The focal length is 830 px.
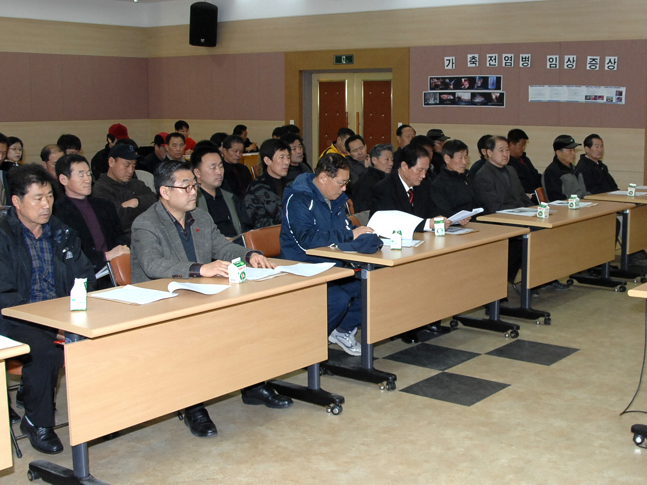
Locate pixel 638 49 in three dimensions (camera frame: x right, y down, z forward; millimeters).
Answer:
(3827, -2360, 9763)

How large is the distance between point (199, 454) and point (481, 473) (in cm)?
130

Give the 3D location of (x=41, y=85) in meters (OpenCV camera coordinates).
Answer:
(-4.45, -2.50, 13.59)

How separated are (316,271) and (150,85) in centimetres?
1179

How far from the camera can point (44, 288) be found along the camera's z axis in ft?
13.3

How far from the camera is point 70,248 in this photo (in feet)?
13.6

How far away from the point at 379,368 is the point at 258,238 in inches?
42.7

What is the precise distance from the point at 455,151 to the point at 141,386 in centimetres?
361

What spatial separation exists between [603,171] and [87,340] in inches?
251

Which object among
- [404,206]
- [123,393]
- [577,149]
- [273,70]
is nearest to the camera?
[123,393]

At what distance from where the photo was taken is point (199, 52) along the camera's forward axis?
14268 mm

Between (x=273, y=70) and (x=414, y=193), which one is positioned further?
(x=273, y=70)

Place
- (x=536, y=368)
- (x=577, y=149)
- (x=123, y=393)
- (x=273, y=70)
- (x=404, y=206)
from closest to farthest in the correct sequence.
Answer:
1. (x=123, y=393)
2. (x=536, y=368)
3. (x=404, y=206)
4. (x=577, y=149)
5. (x=273, y=70)

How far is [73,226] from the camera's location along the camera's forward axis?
5.09 meters

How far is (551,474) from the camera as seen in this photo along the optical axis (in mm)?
3514

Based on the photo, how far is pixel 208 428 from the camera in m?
4.08

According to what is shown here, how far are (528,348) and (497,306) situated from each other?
54 cm

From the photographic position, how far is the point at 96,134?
14.3m

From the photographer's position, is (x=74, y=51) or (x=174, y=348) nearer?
(x=174, y=348)

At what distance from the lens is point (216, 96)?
1424 cm

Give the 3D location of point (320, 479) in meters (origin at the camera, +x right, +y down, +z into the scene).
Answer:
(-0.01, 1.01, 3.54)

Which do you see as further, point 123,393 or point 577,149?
point 577,149

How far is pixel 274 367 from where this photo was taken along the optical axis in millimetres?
4178
